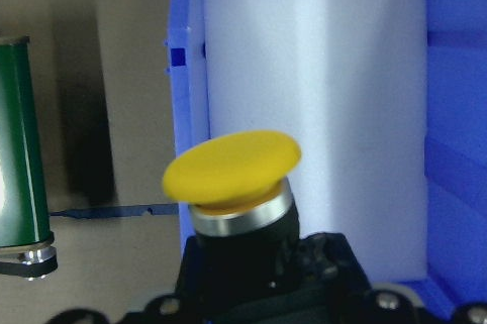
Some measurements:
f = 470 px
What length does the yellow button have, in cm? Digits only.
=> 4.4
